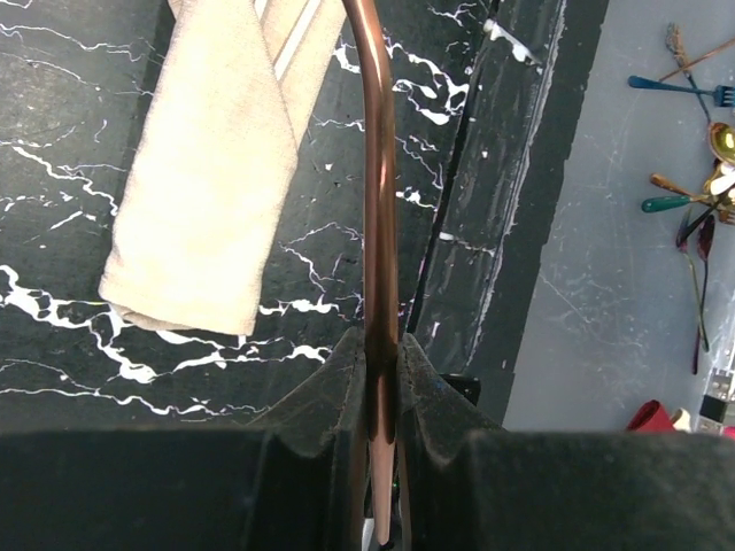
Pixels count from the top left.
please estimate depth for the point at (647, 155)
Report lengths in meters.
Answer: 0.506 meters
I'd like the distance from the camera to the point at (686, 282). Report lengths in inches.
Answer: 22.8 inches
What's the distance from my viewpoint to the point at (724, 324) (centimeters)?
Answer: 63.9 centimeters
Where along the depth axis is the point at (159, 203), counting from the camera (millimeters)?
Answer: 274 millimeters
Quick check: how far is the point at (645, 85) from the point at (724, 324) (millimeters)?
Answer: 359 millimeters
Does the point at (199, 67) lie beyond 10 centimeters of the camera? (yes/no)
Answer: Yes
